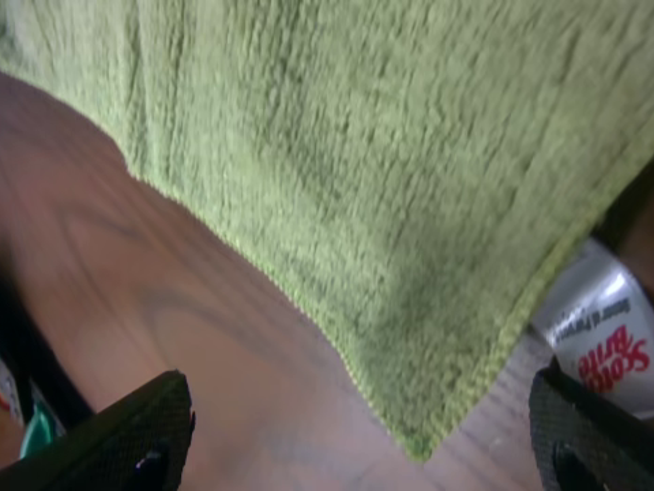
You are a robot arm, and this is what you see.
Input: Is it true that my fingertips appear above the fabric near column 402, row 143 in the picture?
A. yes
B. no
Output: B. no
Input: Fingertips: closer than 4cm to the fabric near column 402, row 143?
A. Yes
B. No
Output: B. No
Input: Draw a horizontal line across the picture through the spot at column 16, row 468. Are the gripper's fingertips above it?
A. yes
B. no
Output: A. yes
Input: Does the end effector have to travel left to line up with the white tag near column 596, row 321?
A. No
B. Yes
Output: A. No
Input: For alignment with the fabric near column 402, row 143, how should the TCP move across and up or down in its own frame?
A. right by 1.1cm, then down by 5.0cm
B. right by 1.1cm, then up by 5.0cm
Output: B. right by 1.1cm, then up by 5.0cm
